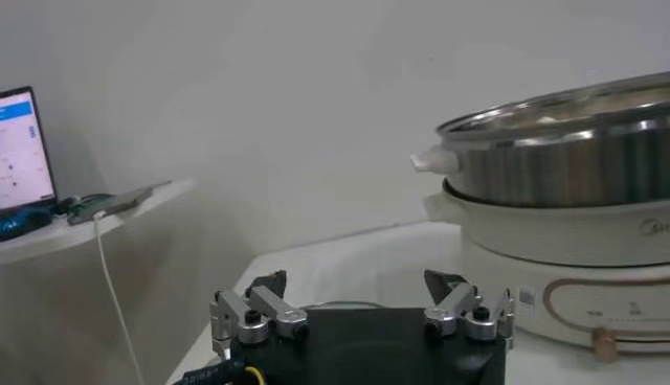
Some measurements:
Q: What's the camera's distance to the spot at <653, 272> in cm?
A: 26.9
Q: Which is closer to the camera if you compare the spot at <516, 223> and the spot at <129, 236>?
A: spot at <516, 223>
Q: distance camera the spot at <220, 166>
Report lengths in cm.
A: 76.1
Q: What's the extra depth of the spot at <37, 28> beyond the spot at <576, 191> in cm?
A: 44.4
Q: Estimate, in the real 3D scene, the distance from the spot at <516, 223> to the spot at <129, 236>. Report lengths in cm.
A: 83.6
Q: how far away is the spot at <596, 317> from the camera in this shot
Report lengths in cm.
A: 29.2
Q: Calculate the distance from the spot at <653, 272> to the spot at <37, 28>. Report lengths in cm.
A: 107.0
